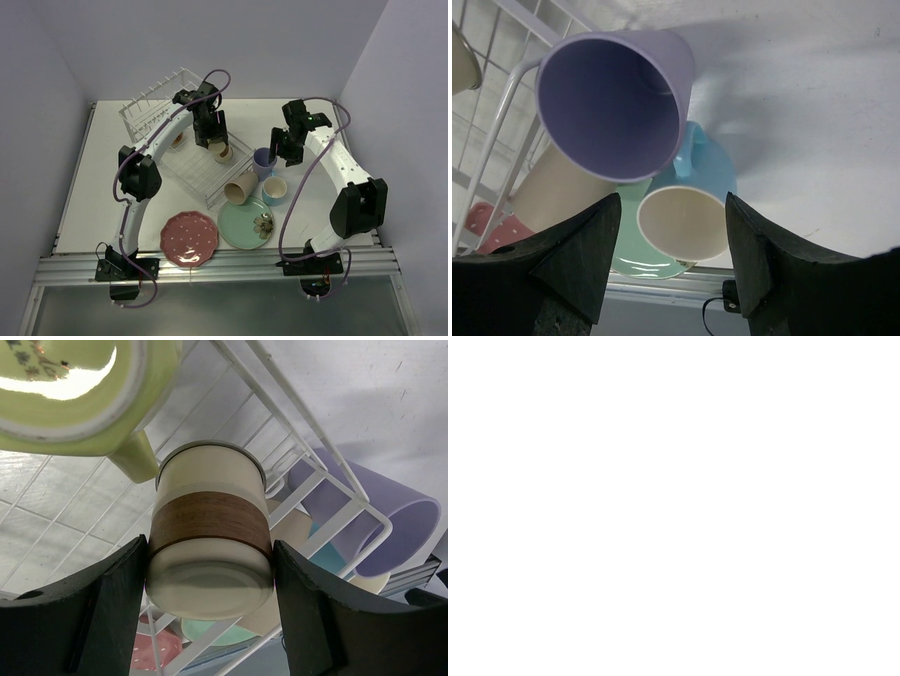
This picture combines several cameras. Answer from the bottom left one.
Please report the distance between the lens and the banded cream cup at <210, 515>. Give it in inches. Somewhere near 4.8 inches.
